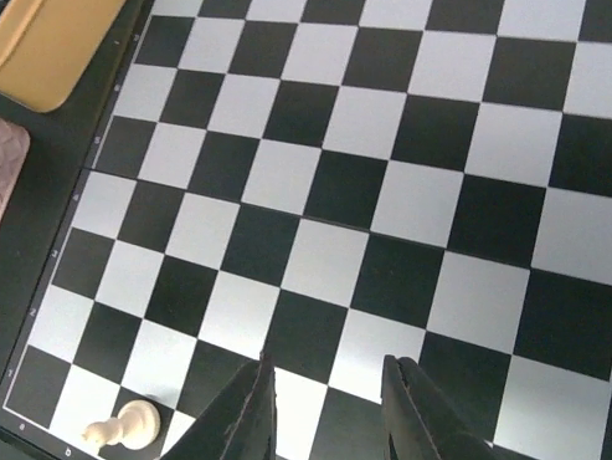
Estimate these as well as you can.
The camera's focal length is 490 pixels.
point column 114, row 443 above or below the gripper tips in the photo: below
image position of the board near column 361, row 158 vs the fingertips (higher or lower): higher
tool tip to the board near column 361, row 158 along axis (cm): 13.1
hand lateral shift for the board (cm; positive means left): -1.6
